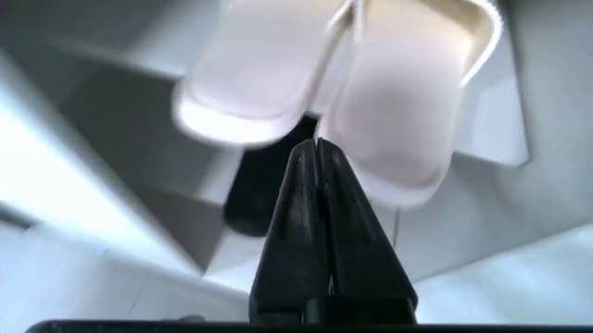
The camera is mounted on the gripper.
Checking: how far is point [101, 262] from my camera right now (centimetres)? Digits only.
68.3
